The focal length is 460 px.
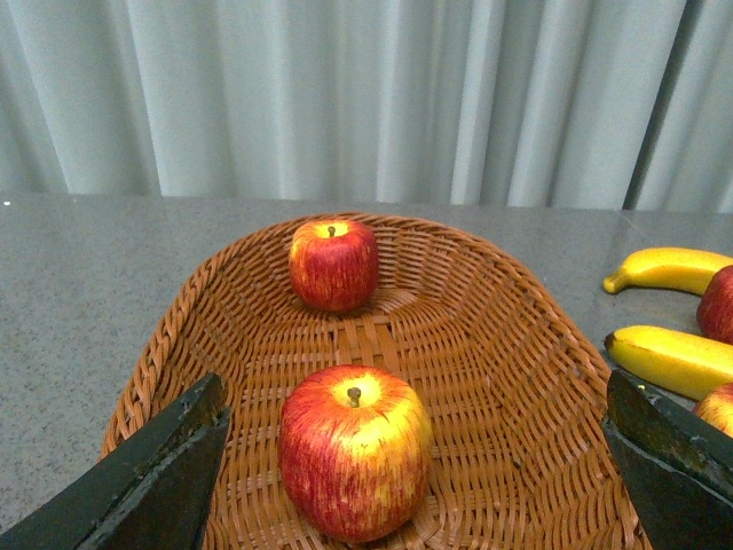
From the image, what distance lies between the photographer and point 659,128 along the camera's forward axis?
0.590 meters

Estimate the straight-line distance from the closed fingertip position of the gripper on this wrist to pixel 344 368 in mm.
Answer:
125

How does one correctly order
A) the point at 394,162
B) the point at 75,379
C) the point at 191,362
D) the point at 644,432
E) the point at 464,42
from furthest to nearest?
the point at 394,162 > the point at 464,42 > the point at 75,379 > the point at 191,362 > the point at 644,432

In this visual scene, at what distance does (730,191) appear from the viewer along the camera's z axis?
25.27 inches

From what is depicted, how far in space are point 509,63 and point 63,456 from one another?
0.605 metres

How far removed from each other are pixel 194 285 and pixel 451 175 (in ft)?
1.431

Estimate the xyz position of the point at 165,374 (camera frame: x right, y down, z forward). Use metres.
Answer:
(-0.104, 0.048, 0.237)

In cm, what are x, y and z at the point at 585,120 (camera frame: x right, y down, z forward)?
(29.5, -21.6, 60.9)

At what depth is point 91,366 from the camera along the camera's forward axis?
0.330 meters

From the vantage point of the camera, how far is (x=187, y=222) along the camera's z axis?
0.559 metres

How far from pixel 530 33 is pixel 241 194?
446mm

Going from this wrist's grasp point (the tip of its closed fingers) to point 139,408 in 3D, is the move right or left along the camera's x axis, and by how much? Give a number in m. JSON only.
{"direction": "left", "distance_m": 0.112}

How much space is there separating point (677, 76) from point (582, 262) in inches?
11.06

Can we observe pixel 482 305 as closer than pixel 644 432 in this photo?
No

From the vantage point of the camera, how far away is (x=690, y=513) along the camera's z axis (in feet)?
0.257

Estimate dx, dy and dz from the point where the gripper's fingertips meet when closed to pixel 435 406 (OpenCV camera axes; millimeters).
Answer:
(35, 56, 184)

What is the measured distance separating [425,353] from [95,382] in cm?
23.2

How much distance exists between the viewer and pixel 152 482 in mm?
70

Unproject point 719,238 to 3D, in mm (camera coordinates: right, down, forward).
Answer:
(437, -53, 559)

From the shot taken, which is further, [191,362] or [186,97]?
[186,97]

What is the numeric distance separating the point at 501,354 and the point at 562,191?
0.444 metres

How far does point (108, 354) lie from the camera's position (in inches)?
13.45

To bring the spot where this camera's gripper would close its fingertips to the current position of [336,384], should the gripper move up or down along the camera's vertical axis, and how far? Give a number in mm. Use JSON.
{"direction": "down", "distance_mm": 25}

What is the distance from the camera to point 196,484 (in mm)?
87

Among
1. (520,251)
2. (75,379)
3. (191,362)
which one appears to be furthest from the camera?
(520,251)

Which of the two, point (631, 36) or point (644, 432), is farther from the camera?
point (631, 36)

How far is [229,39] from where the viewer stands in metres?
0.577
